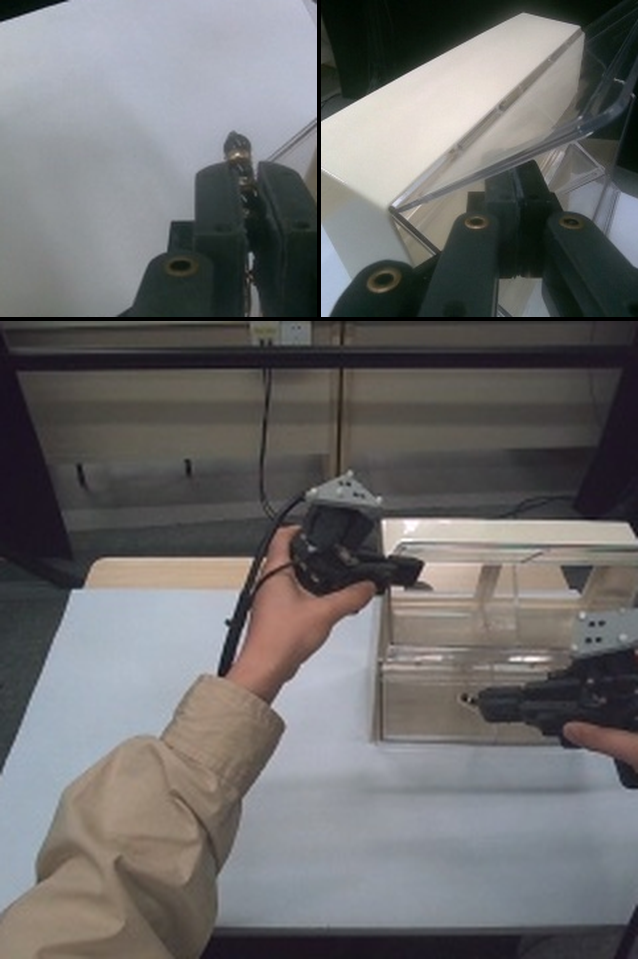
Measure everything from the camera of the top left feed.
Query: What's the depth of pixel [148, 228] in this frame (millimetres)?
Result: 336 millimetres.
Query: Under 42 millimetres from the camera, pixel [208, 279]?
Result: No.
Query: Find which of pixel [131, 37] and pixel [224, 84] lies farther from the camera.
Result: Pixel [131, 37].
